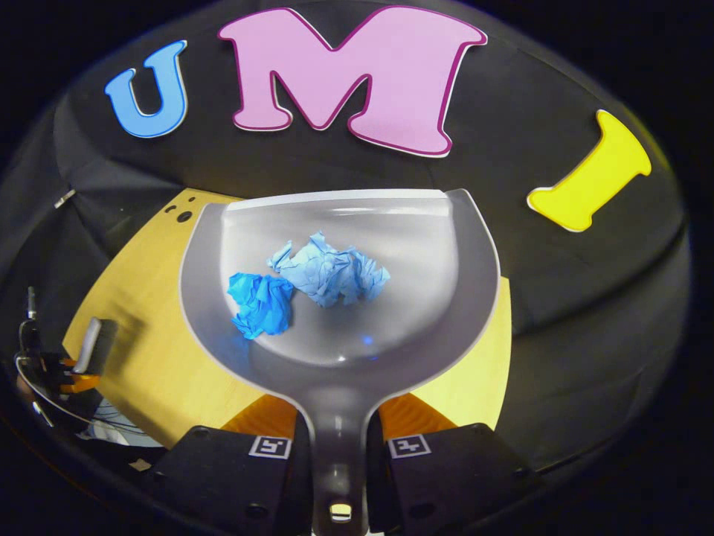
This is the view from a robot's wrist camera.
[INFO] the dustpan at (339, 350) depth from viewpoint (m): 0.152
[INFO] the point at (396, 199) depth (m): 0.180
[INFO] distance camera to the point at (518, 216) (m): 0.302
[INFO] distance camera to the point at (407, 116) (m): 0.223
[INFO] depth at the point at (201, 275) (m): 0.147
